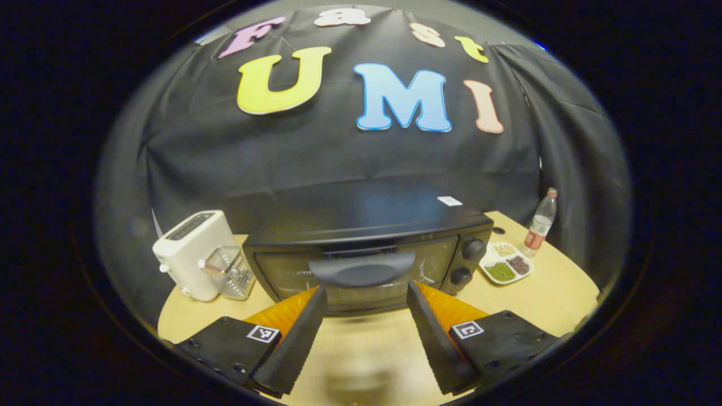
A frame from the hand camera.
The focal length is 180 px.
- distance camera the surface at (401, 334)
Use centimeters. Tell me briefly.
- The range from the camera to the surface at (401, 334) is 22.9 cm.
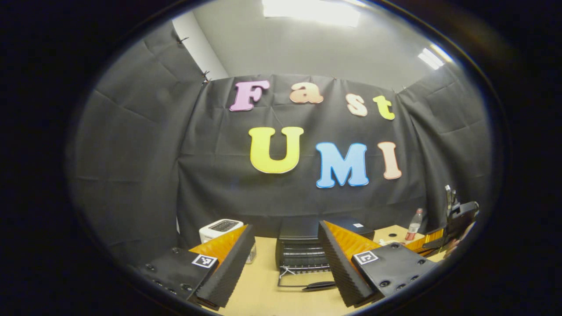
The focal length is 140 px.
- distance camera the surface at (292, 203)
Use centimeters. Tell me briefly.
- The range from the camera to the surface at (292, 203) is 79.3 cm.
